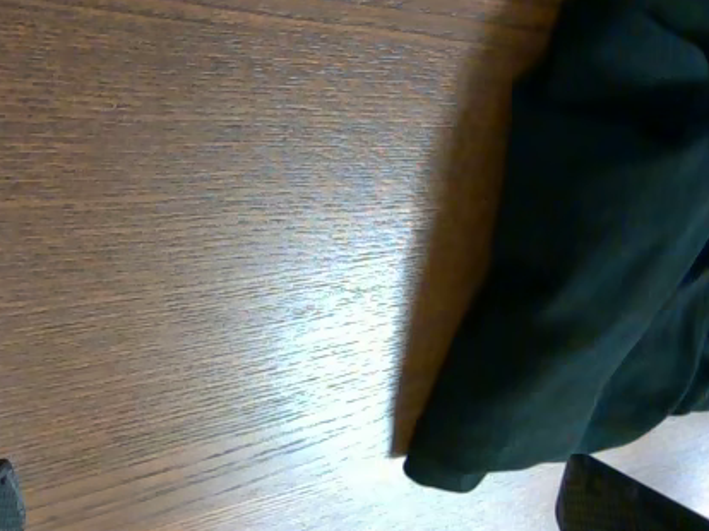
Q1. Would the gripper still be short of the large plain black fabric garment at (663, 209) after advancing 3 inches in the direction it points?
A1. yes

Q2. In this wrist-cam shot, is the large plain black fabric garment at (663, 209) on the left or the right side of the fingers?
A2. right

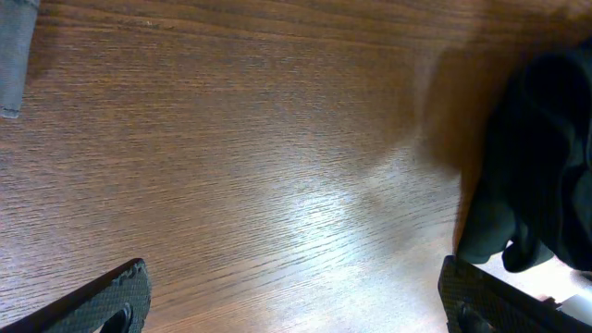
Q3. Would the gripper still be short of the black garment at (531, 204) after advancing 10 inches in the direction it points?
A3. no

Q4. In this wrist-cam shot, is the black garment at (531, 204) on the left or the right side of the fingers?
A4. right

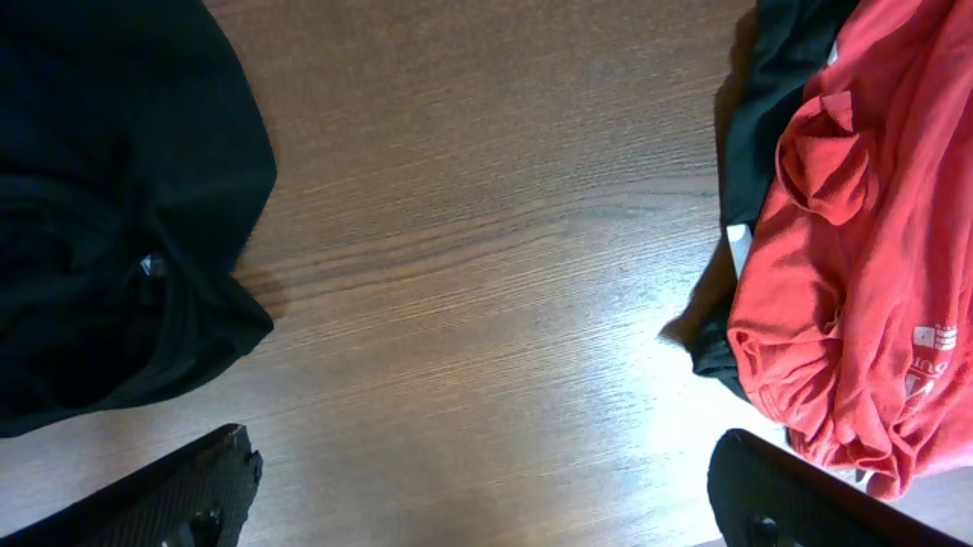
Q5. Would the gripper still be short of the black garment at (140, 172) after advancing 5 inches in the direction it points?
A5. yes

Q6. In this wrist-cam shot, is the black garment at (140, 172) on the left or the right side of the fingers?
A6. left

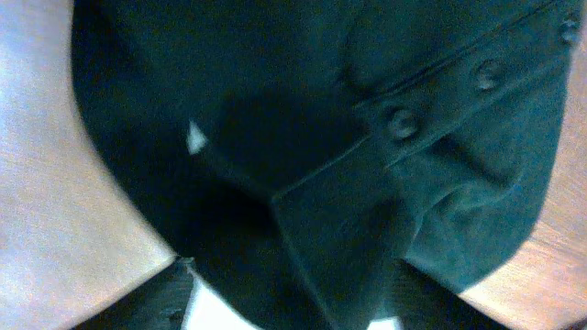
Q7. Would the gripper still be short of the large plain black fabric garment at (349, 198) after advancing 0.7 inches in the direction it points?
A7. yes

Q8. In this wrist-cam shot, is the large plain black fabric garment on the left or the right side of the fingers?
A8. right

